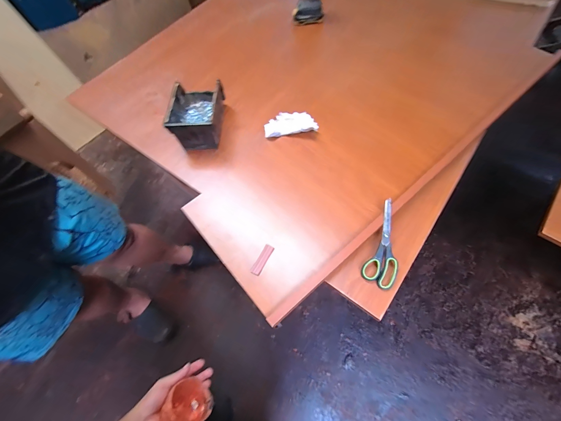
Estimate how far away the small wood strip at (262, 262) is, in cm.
60.4
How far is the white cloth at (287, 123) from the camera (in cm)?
76.4
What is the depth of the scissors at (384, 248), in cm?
59.5
